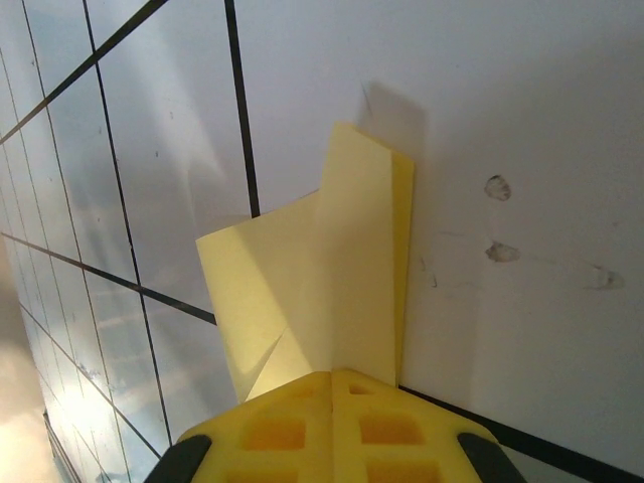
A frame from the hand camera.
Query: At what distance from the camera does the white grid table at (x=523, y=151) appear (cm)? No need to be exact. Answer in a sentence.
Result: In camera coordinates, the white grid table at (x=523, y=151) has a depth of 6 centimeters.
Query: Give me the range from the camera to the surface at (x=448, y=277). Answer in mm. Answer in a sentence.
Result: In camera coordinates, the surface at (x=448, y=277) has a depth of 68 millimeters.
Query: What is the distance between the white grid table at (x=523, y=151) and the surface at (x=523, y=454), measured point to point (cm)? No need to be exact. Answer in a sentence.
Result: The surface at (x=523, y=454) lies at a distance from the white grid table at (x=523, y=151) of about 5 centimeters.
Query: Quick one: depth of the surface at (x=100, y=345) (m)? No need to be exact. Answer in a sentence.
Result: From where the picture was taken, the surface at (x=100, y=345) is about 0.26 meters away.
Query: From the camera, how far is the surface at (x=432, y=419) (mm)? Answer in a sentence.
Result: Looking through the camera, the surface at (x=432, y=419) is about 67 millimeters away.
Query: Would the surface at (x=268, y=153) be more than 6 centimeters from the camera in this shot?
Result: Yes.
